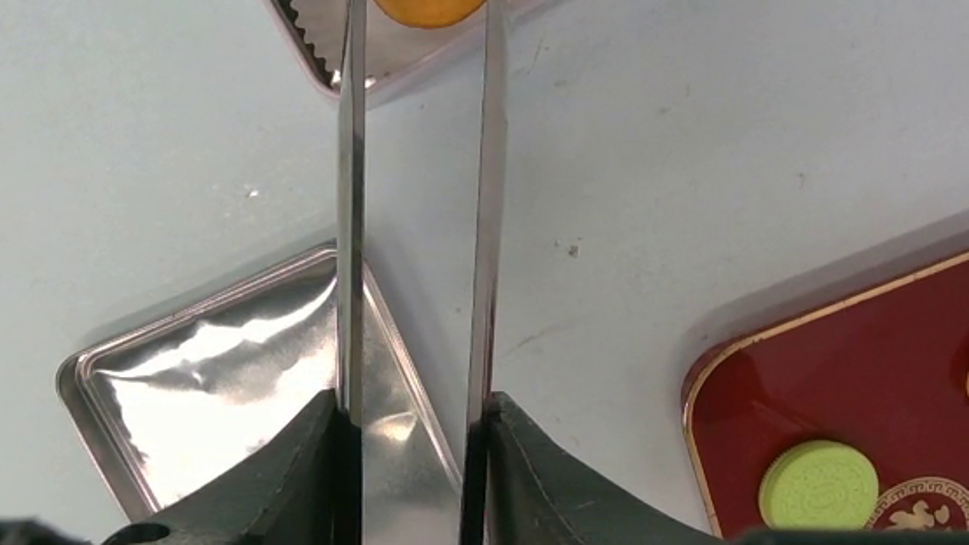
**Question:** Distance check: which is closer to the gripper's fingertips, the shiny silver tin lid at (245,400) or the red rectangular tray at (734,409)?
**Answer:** The shiny silver tin lid.

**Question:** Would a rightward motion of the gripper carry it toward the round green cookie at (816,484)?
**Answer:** Yes.

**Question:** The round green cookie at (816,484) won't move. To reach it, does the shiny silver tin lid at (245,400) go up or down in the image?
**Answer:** Down.

